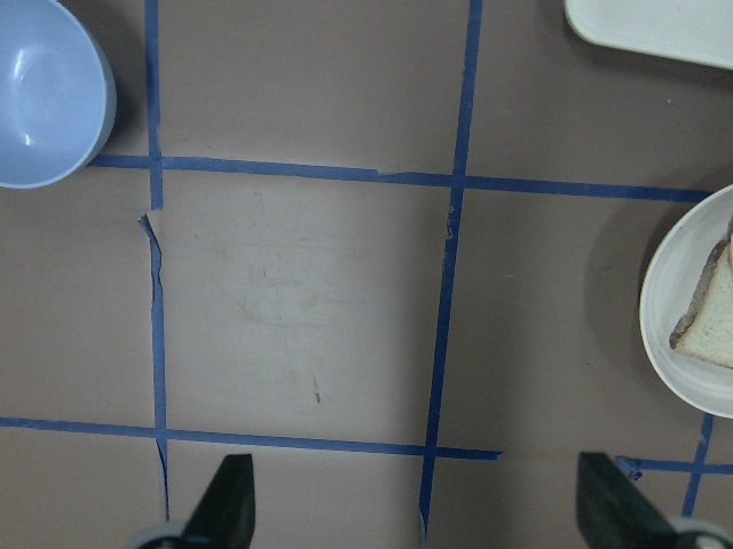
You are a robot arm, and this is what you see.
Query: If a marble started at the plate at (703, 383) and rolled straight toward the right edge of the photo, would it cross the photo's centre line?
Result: no
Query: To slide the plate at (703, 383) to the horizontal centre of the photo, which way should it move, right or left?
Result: left
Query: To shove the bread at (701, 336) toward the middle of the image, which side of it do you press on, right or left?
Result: right
